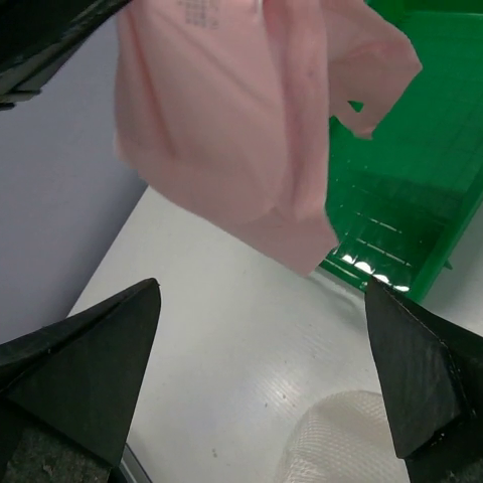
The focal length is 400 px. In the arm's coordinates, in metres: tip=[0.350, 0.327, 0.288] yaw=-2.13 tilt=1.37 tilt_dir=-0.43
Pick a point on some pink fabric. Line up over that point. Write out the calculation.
Pink fabric: pixel (222, 93)
Going straight down, the gripper lands at: (428, 374)
Offset right in the picture ≈ -0.009 m
Offset up in the picture ≈ 0.089 m
Picture right, in the arm's axes = (cos(yaw), sin(yaw)) = (cos(-2.13), sin(-2.13)) = (-0.531, -0.848)
Picture up, in the arm's axes = (-sin(yaw), cos(yaw)) = (0.848, -0.531)
Move = offset right * picture right + offset up * picture up = -0.009 * (-0.531, -0.848) + 0.089 * (0.848, -0.531) = (0.080, -0.040) m
Goal = tip + move = (0.350, 0.327) + (0.080, -0.040) = (0.430, 0.287) m
Length of the move = sqrt(0.080^2 + (-0.040)^2) = 0.089 m
Lined up to begin with (within 0.02 m)? 0.089 >= 0.02, so no
